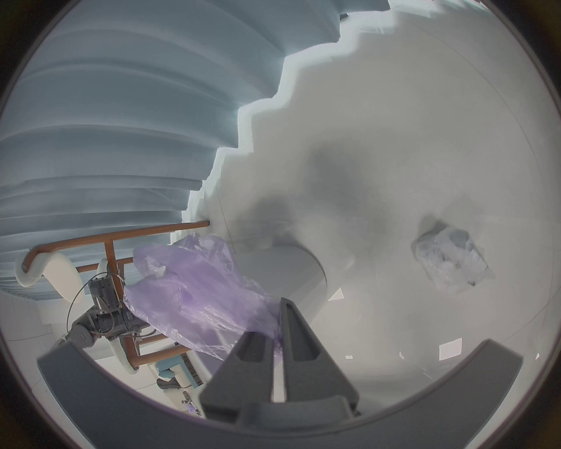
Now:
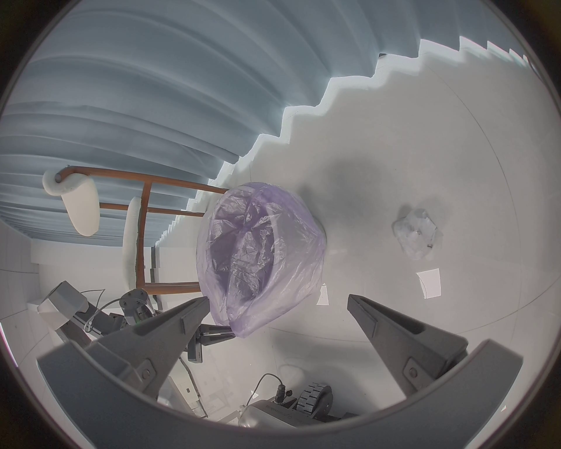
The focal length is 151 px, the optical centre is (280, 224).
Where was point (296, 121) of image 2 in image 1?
[255, 121]
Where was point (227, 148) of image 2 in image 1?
[184, 176]
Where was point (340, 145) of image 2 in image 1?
[317, 141]
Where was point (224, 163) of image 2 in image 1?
[190, 192]
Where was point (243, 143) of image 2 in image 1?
[200, 166]
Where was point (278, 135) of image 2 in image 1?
[236, 146]
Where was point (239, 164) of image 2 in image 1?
[206, 188]
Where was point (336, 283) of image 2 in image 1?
[347, 324]
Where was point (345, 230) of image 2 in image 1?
[347, 260]
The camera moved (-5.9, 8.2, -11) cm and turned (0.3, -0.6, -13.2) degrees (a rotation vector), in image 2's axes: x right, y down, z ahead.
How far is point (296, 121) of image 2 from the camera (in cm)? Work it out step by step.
Match in image 1: (255, 121)
Lens distortion: too large to triangulate
Depth: about 48.4 cm
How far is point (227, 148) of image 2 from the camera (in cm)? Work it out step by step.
Match in image 1: (184, 176)
Lens distortion: too large to triangulate
Depth: about 58.1 cm
